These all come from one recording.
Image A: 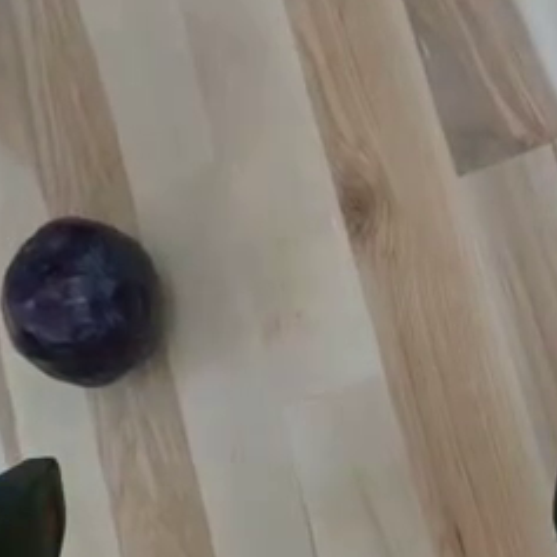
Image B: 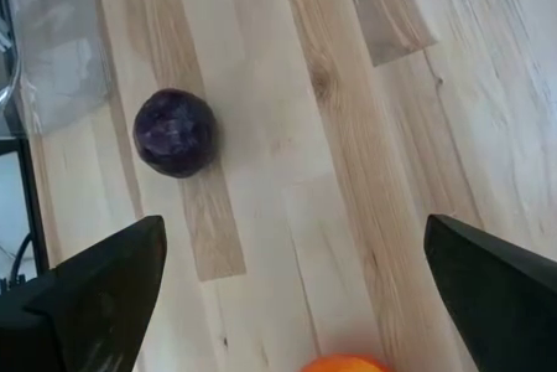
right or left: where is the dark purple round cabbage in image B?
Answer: Left.
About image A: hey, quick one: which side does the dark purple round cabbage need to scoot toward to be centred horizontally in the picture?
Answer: Right.
